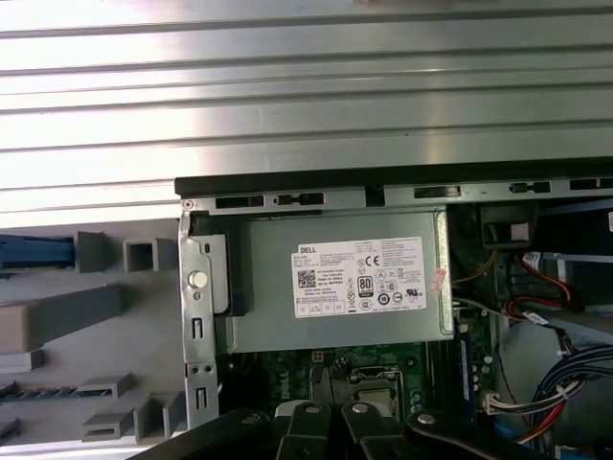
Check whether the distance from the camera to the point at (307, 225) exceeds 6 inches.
Yes.

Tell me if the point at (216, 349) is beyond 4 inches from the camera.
Yes.

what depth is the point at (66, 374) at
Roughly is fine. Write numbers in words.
Fourteen inches.

